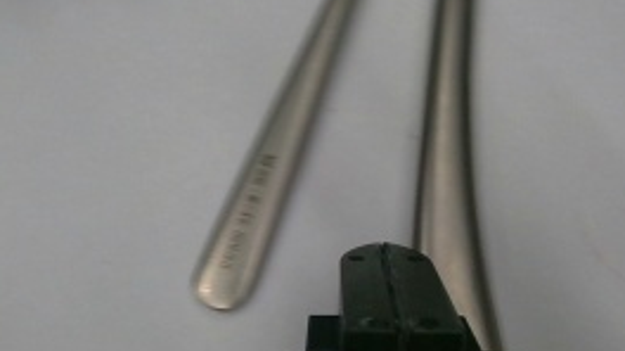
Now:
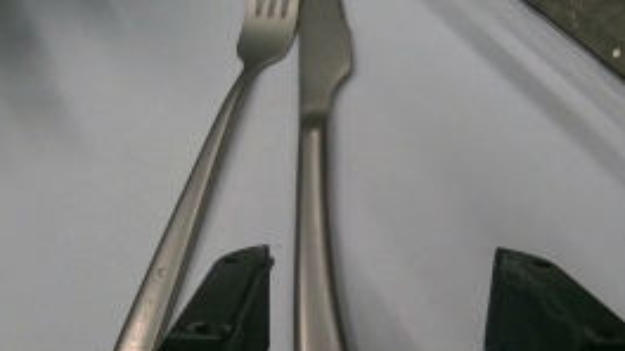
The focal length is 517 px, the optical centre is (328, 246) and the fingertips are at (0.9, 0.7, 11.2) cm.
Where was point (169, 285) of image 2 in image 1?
[279, 179]
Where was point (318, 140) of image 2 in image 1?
[466, 2]
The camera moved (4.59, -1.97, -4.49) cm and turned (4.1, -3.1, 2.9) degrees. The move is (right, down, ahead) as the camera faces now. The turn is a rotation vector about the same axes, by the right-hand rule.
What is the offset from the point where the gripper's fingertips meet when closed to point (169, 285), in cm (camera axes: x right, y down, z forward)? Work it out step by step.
Match in image 1: (279, 179)
Lens distortion: small
Corrected for the turn = (279, 179) rotated by (-4.1, 3.1, -2.9) degrees = (305, 218)
Disparity in x = 305 - 169 = 136 px
Pixels from centre = 305 - 328 = -23 px
Depth = (focal length × move right - pixels from centre × move ahead) / disparity = (517 × 4.59 - (-23) × (-4.49)) / 136 = (2373.03 - 103.27) / 136 = 2269.76 / 136 = 16.7 cm
Right of the camera = (x - centre x) × depth / focal length = (169 - 328) × 16.7 / 517 = -5.1 cm
Down from the camera = (y - centre y) × depth / focal length = (285 - 246) × 16.7 / 517 = 1.3 cm
Offset = (right, down, depth) - fingertips = (-5.1, 1.3, 16.7) - (0.9, 0.7, 11.2) = (-6.0, 0.6, 5.5) cm
Is that point where the fingertips would close? no
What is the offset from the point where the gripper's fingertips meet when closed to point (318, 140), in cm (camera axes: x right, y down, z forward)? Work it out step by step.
Match in image 1: (466, 2)
Lens distortion: small
Corrected for the turn = (466, 2) rotated by (-4.1, 3.1, -2.9) degrees = (480, 35)
Disparity in x = 480 - 318 = 162 px
Pixels from centre = 480 - 328 = 152 px
Depth = (focal length × move right - pixels from centre × move ahead) / disparity = (517 × 4.59 - 152 × (-4.49)) / 162 = (2373.03 - (-682.48)) / 162 = 3055.51 / 162 = 18.9 cm
Right of the camera = (x - centre x) × depth / focal length = (318 - 328) × 18.9 / 517 = -0.4 cm
Down from the camera = (y - centre y) × depth / focal length = (140 - 246) × 18.9 / 517 = -3.9 cm
Offset = (right, down, depth) - fingertips = (-0.4, -3.9, 18.9) - (0.9, 0.7, 11.2) = (-1.3, -4.6, 7.7) cm
Is that point where the fingertips would close? no
